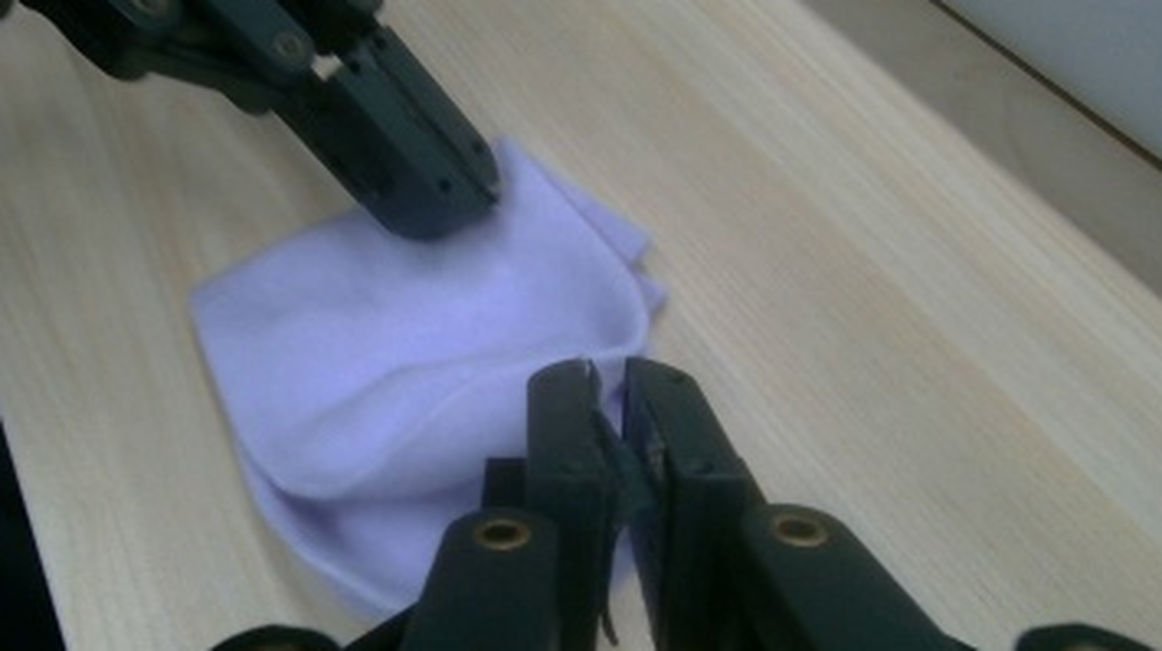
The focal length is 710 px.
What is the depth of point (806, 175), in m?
0.181
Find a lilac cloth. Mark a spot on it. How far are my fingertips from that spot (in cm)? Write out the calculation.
Where the fingertips would meet: at (595, 411), depth ≈ 11.2 cm
Lilac cloth: at (378, 335), depth ≈ 16.0 cm
Forward = object depth - fingertip depth = 16.0 - 11.2 = 4.8 cm
Right of the fingertips ≈ -4.5 cm
Down from the fingertips ≈ -1.4 cm
Distance = √(forward² + right² + down²) = √(4.8² + (-4.5)² + (-1.4)²) = 6.7 cm
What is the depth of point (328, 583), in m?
0.135
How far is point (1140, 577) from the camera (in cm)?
13.5
